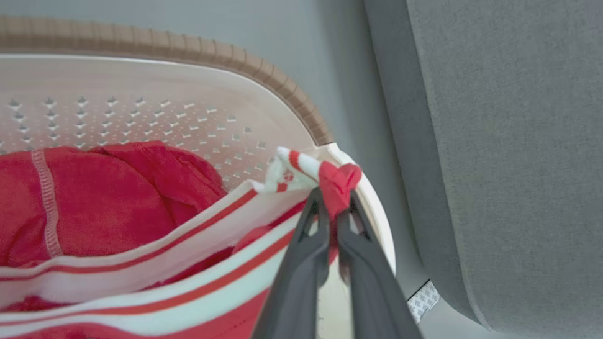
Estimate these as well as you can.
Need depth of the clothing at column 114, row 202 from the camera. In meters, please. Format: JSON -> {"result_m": 0.202}
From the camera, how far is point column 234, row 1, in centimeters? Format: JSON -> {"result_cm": 34.3}
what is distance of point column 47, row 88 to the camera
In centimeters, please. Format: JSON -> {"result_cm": 13.3}
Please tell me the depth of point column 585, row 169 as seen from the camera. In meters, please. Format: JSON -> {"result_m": 0.235}
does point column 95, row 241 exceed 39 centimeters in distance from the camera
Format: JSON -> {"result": false}
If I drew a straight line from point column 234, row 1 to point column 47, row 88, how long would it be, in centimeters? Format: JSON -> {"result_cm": 26.3}
